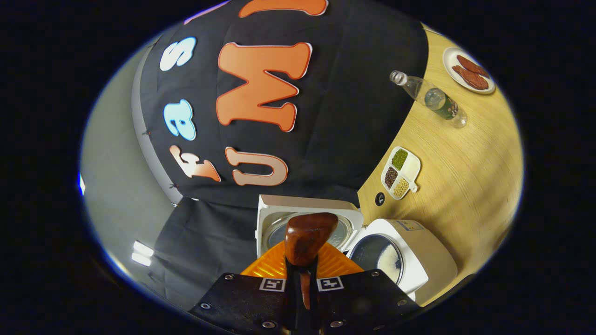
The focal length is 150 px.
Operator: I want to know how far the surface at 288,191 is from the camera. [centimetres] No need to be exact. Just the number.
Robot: 75
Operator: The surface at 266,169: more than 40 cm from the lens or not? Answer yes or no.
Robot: Yes.
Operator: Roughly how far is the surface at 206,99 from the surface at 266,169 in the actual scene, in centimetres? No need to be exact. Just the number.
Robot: 43
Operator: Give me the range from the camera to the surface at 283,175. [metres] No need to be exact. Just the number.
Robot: 0.69
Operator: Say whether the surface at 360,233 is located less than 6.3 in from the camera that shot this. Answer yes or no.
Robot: No.
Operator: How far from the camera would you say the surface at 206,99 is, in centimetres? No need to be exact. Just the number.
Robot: 42
